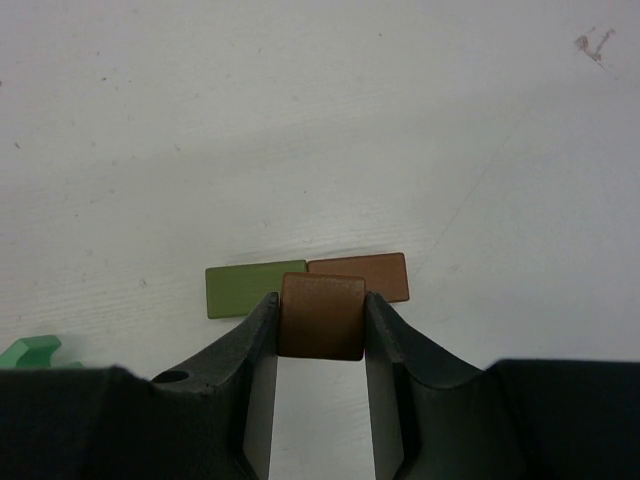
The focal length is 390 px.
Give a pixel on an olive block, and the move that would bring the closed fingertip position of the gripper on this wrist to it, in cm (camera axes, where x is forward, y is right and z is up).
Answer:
[243,291], offset (7.7, -4.7, -0.8)

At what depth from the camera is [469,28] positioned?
28.6 cm

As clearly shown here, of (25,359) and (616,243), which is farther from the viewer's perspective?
(616,243)

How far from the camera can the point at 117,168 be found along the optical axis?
0.258 meters

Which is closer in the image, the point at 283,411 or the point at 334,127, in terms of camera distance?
the point at 283,411

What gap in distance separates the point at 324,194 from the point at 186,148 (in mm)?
98

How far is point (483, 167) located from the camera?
0.900ft

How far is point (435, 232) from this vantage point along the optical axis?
0.875 ft

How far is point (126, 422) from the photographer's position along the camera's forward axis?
0.039 m

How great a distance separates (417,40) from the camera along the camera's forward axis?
28.3cm

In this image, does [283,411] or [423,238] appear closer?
[283,411]

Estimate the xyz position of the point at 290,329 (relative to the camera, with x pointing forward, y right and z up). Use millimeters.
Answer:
(133, -13, -28)

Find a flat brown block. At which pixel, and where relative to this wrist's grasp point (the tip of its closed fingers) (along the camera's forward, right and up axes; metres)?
(385, 274), offset (0.084, 0.035, 0.001)

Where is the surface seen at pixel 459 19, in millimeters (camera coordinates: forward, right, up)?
(287, 97, 167)

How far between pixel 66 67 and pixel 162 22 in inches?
2.84

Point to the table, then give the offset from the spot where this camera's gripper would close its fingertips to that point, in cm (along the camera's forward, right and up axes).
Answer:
(300,120), offset (12.1, -1.8, 10.4)

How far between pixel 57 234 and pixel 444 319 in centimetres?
25.7

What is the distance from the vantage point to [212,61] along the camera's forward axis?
0.273m

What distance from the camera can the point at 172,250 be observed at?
254 millimetres

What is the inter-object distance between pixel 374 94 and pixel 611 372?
0.882 feet
